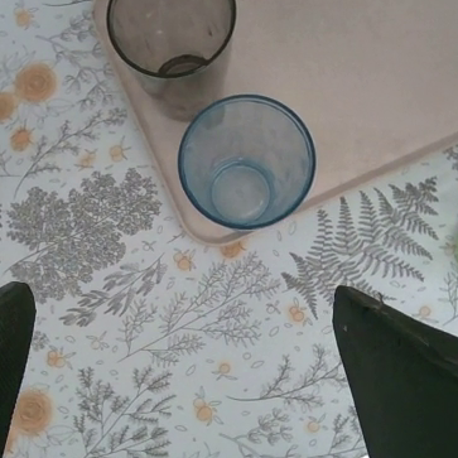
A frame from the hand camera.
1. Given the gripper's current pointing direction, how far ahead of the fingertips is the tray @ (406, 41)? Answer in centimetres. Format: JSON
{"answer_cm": 33.0}
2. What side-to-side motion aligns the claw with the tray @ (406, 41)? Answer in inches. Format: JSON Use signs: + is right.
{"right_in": 7.8}
